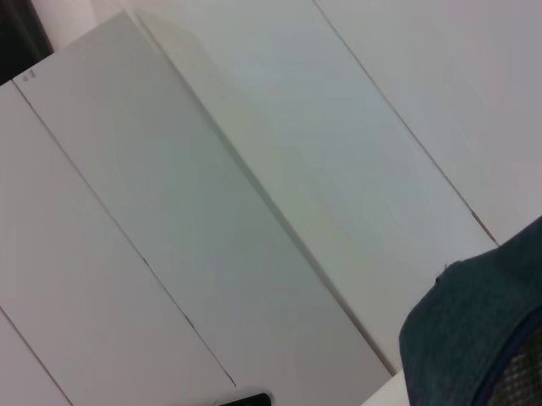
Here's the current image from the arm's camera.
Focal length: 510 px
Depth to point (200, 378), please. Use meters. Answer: 1.34
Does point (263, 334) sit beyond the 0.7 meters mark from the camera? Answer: Yep
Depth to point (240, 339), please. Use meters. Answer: 1.35
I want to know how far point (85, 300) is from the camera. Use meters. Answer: 1.34
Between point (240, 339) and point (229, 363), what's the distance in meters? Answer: 0.07
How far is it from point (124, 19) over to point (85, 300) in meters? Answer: 0.77
